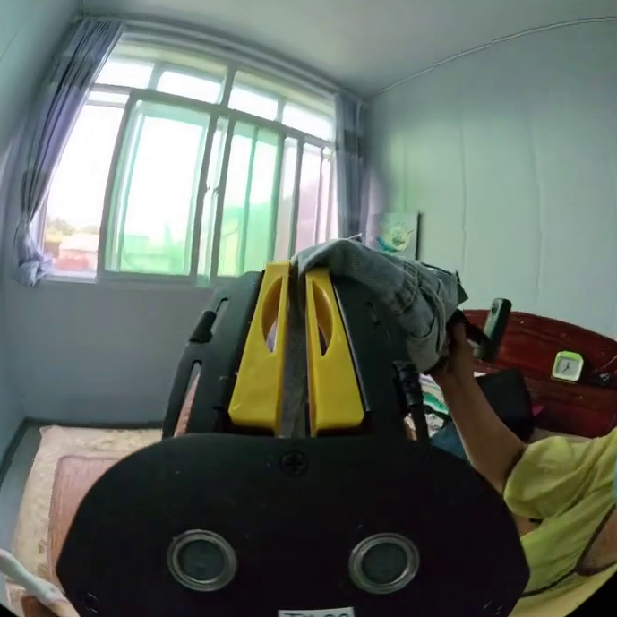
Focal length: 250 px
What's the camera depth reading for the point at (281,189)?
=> 7.4 feet
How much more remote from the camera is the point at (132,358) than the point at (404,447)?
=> 5.2 feet
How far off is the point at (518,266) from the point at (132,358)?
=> 9.8 feet
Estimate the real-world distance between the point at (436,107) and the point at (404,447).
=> 9.3 feet
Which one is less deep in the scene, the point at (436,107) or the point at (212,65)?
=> the point at (212,65)
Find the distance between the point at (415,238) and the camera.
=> 7.2 feet
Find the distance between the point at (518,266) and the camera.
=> 5.0 feet
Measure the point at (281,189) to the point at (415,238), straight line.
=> 4.5 feet
